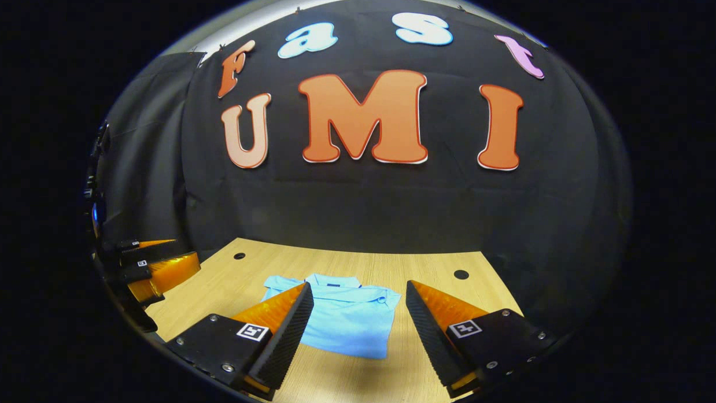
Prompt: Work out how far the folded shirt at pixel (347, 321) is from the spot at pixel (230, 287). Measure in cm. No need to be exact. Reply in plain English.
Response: Just about 38 centimetres.

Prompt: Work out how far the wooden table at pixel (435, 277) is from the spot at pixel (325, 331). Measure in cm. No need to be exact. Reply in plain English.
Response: Just about 35 centimetres.

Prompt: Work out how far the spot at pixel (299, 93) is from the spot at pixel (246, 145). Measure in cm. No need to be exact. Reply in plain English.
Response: Just about 28 centimetres.

